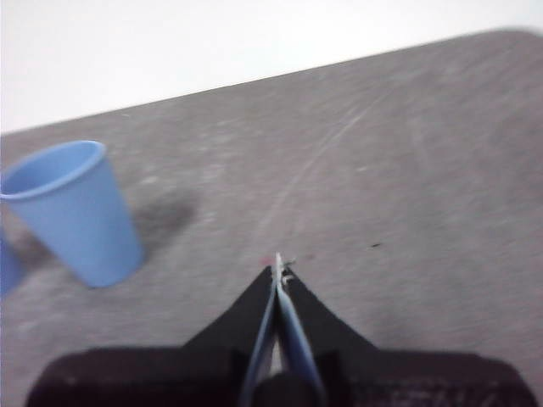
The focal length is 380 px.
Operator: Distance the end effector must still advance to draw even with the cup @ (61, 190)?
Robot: 14.0 cm
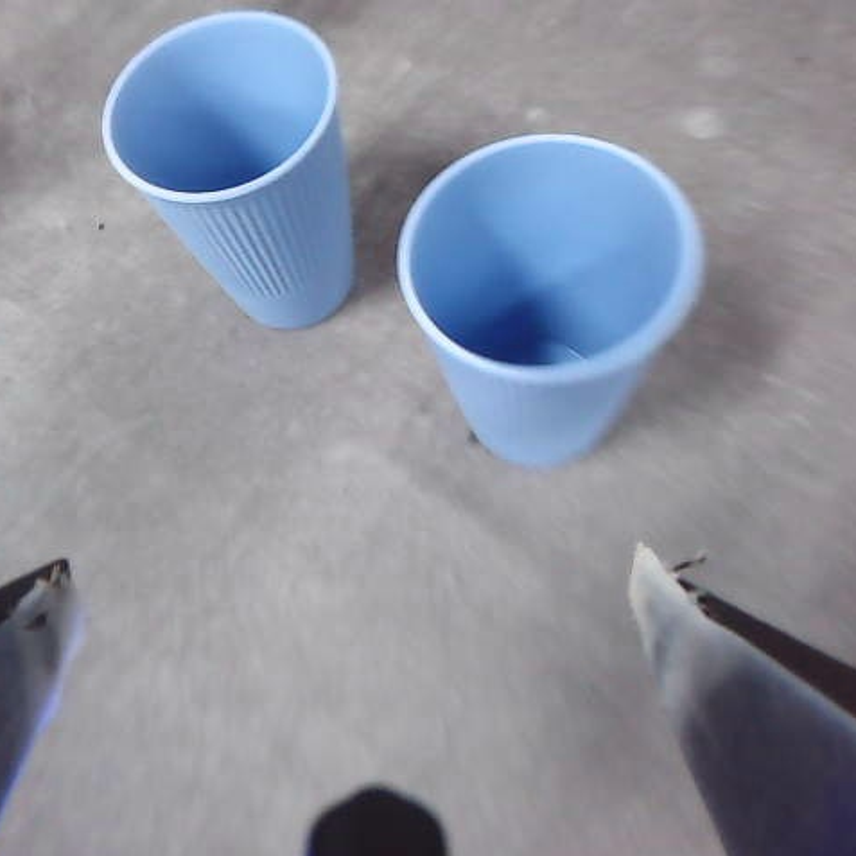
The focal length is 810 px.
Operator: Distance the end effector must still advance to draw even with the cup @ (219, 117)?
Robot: 22.5 cm
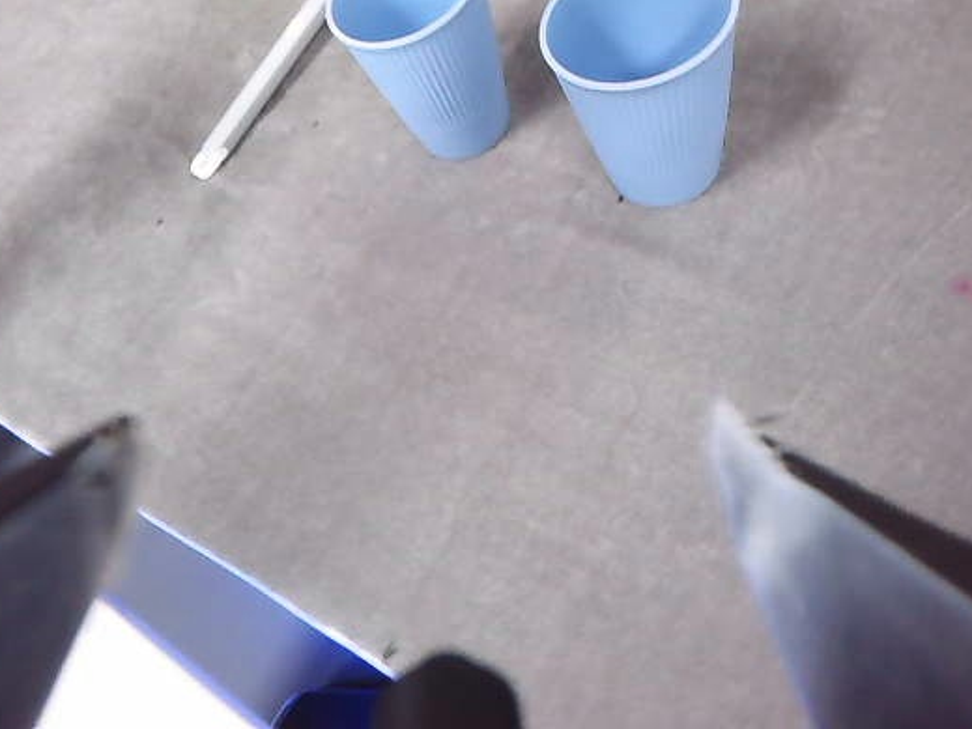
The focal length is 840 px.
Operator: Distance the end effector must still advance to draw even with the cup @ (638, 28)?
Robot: 30.7 cm
